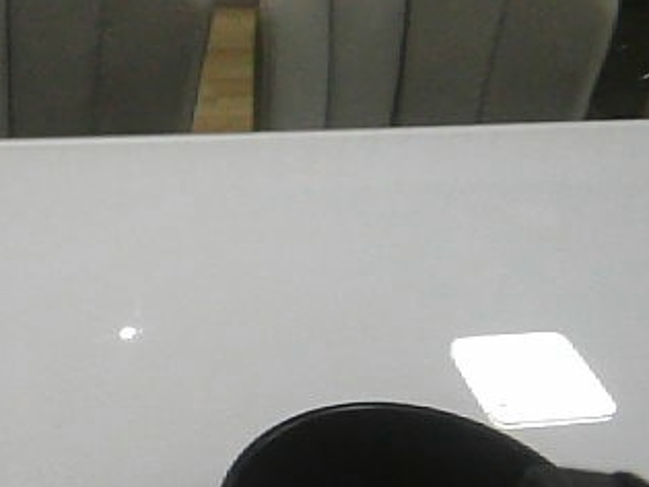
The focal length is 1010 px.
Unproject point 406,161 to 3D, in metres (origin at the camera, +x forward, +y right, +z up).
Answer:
(0.926, 0.072, 0.072)

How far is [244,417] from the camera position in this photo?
0.604 metres

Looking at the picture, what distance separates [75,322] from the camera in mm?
661

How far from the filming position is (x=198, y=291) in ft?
2.341

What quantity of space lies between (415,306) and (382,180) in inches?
7.33

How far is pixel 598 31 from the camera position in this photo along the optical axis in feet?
4.536

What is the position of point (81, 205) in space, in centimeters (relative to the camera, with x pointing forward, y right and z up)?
(79.2, -19.3, 3.1)

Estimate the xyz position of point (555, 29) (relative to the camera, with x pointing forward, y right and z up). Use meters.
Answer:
(1.403, 0.299, 0.278)

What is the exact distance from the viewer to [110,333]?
2.158 ft

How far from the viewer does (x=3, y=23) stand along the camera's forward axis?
129.8cm

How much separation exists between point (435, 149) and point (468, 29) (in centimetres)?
53.3

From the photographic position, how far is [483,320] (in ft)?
2.392

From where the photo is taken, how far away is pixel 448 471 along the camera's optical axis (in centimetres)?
49.3

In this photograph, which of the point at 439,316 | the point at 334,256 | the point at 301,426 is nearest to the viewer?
the point at 301,426

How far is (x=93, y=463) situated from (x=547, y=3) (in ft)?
3.409

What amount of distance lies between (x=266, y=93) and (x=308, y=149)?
40.3cm

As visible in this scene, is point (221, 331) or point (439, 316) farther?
point (439, 316)

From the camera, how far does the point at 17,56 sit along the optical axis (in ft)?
4.327

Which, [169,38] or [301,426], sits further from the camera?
[169,38]

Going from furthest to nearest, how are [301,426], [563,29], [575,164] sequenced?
[563,29] > [575,164] > [301,426]

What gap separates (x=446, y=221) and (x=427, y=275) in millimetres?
87

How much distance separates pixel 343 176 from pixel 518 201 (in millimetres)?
148

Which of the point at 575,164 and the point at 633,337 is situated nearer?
the point at 633,337
